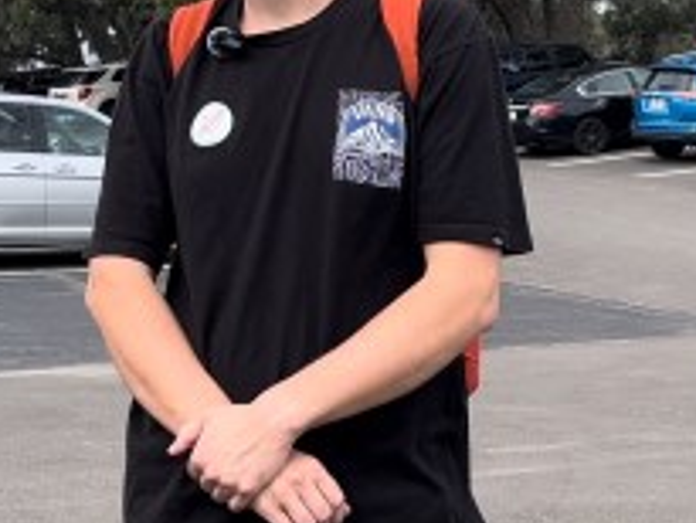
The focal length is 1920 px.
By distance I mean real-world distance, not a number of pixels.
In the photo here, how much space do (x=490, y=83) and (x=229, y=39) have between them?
36 cm

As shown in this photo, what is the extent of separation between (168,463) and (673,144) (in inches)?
1123

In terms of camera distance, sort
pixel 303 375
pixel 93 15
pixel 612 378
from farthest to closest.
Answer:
pixel 93 15
pixel 612 378
pixel 303 375

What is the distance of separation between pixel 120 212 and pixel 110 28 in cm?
5608

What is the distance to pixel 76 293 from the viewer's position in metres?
15.6

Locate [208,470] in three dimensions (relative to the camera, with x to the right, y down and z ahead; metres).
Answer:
(-0.17, 0.26, 2.40)

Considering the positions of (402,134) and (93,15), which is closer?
(402,134)

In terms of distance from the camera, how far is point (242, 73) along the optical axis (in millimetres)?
2557

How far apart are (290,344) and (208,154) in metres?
0.27

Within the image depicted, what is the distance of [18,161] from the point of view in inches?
710

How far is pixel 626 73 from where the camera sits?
109 feet

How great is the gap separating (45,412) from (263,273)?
282 inches

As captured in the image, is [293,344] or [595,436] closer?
[293,344]

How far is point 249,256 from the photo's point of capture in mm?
2494

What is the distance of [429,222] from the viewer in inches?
98.6

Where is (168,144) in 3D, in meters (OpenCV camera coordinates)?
(-0.25, -0.16, 2.64)

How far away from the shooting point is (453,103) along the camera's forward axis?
99.1 inches

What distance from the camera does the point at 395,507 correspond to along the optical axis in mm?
2501

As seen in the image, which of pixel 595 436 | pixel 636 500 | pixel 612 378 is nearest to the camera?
pixel 636 500

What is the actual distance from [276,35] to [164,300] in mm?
400

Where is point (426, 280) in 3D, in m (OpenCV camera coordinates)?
(0.10, 0.02, 2.49)

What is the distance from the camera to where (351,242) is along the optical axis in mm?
2487
